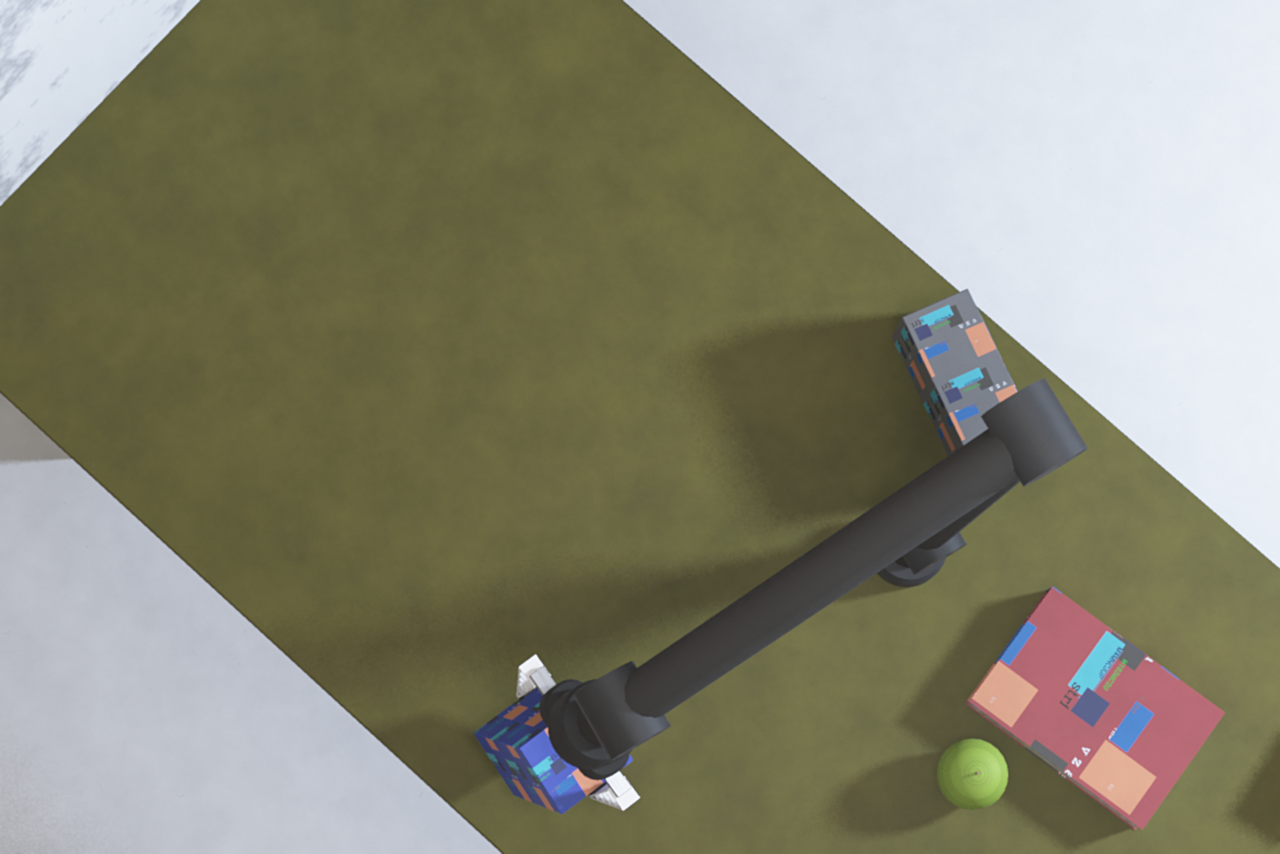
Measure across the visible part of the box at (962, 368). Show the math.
True size: about 8.3 cm
Edge pixels: (917, 390), (997, 352)
Size in the image = sqrt((997 - 917)^2 + (390 - 352)^2) = 89 px
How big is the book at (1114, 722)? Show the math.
True size: about 18.9 cm
Edge pixels: (1007, 644), (1182, 772)
Size in the image = sqrt((1182 - 1007)^2 + (772 - 644)^2) = 217 px
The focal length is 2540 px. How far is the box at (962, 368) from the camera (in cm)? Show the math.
Depth = focal length * true size / size in the image = 2540 * 8.3 / 89 = 236.9 cm
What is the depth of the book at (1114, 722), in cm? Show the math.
Depth = focal length * true size / size in the image = 2540 * 18.9 / 217 = 221.2 cm
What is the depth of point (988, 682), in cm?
225.1
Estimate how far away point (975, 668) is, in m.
2.28
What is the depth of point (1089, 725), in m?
2.25
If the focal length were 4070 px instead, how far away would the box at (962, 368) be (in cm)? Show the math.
Depth = focal length * true size / size in the image = 4070 * 8.3 / 89 = 379.6 cm
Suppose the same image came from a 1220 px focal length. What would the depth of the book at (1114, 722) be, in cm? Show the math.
Depth = focal length * true size / size in the image = 1220 * 18.9 / 217 = 106.3 cm
